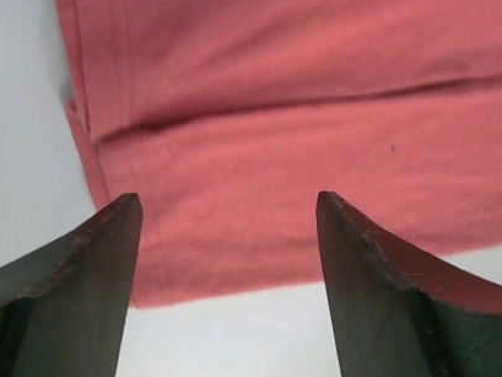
Q: How far is the salmon-red cloth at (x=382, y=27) laterally from where the fingertips are (m)?
A: right: 0.075 m
Q: how much further forward from fingertips to the salmon-red cloth
Measure in m.
A: 0.110 m
